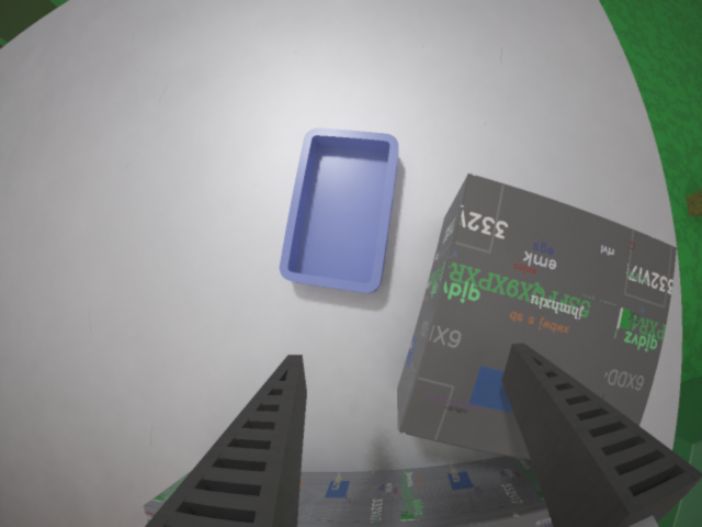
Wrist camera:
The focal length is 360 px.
[INFO] TCP to the tray at 340,210 along tool axis: 12.3 centimeters
[INFO] sideways and up-down end effector shift to the box at 536,299: 5.3 centimeters to the right and 1.2 centimeters up
[INFO] nearest to gripper (point 676,381 | point 625,257): Point 625,257
[INFO] the box at 536,299 forward separation from the gripper tips along the gripper's pointing direction: 2.2 centimeters
[INFO] gripper translation to point 465,41: 6.8 centimeters to the right, 13.1 centimeters up and 18.3 centimeters forward
[INFO] tool-frame up/down offset to the tray at 340,210: 1.6 centimeters up
